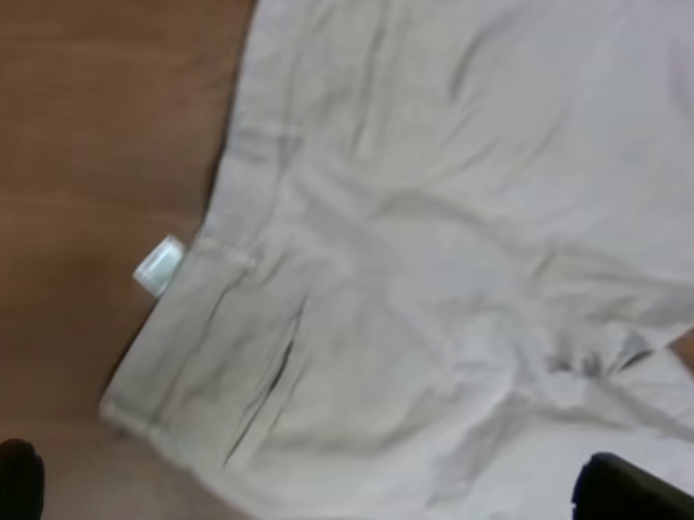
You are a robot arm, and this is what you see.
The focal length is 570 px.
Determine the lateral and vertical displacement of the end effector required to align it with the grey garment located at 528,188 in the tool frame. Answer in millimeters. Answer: 178 mm to the right, 69 mm down
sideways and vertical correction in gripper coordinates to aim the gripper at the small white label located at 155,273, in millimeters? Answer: 116 mm to the left, 111 mm down
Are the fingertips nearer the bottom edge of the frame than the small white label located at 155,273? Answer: yes
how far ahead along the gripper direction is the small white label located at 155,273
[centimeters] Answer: 30.4 cm
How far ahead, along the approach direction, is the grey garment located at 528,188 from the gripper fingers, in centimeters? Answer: 37.9 cm
